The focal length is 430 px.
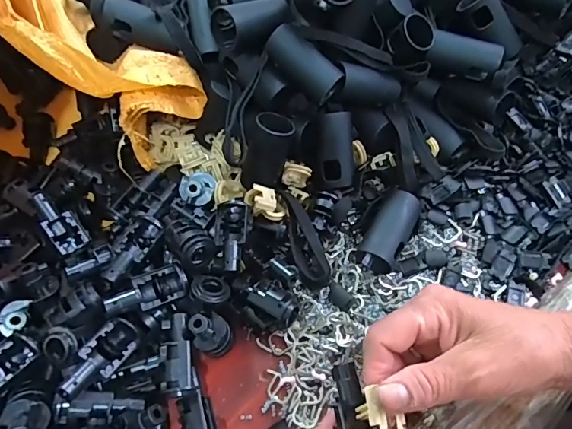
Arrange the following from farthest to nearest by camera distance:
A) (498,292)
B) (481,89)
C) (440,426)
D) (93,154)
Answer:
(93,154) → (481,89) → (498,292) → (440,426)

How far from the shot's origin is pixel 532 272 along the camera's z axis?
31.3 cm

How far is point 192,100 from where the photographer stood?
0.381 m

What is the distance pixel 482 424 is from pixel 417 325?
0.108 metres

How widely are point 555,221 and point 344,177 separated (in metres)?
0.170

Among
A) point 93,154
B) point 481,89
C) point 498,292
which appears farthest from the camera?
point 93,154

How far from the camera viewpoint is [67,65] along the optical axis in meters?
0.323

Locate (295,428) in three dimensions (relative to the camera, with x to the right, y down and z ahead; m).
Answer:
(0.007, 0.148, 0.294)

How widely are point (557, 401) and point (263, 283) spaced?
214 millimetres

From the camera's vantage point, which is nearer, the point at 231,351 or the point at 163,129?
the point at 231,351

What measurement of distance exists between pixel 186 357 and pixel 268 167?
153 millimetres

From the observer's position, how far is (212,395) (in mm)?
317

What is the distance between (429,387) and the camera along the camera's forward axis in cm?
20.4

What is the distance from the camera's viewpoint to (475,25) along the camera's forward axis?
1.157 ft

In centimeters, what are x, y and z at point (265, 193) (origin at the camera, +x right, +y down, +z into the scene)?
(-1.5, -1.6, 33.7)

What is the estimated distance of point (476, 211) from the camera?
0.340m

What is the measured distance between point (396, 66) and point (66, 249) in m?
0.303

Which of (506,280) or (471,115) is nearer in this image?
(506,280)

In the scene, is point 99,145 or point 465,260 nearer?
point 465,260

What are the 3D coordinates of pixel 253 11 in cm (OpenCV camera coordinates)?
(-2.3, -15.0, 31.7)

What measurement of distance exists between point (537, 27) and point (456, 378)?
337mm

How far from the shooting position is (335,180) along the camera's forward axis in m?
0.350

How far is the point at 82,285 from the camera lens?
0.972ft
